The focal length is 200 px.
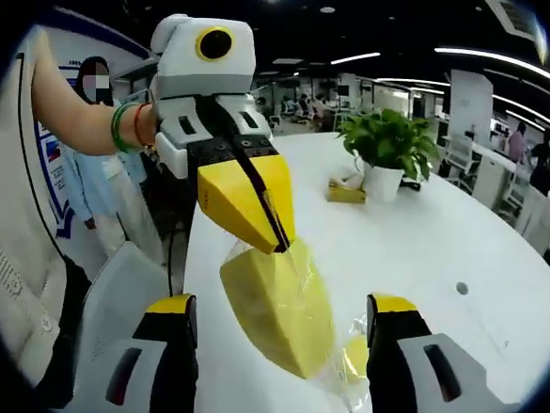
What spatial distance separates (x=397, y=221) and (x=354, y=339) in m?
0.419

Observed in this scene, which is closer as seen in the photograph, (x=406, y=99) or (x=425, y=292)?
(x=425, y=292)

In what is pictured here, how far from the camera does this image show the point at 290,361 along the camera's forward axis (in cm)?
8.8

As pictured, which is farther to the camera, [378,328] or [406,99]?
[406,99]

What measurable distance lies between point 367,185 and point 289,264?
0.623 meters

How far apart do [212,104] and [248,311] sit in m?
0.148

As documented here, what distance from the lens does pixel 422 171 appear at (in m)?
0.531

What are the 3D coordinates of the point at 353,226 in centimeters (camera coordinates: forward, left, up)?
(53.5, -22.2, -5.6)

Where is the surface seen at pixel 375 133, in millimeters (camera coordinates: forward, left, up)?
(526, -307, 228)

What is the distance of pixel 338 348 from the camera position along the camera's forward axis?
253mm

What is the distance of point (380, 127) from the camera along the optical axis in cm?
50.8

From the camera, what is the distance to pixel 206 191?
0.087 metres

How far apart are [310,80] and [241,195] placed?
6133 millimetres

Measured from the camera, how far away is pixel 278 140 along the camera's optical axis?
154.0cm

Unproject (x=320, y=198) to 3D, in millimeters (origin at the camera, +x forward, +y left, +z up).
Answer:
(687, -158, 30)

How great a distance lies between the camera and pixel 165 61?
0.095 m

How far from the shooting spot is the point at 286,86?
5.099 metres

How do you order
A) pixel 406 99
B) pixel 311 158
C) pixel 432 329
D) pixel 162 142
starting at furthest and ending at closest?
pixel 406 99, pixel 311 158, pixel 432 329, pixel 162 142

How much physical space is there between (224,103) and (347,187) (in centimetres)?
55.9

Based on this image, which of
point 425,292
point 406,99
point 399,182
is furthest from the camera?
point 406,99

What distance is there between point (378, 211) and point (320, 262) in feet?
0.988

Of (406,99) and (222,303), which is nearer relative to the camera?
(222,303)

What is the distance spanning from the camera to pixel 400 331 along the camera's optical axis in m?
0.061
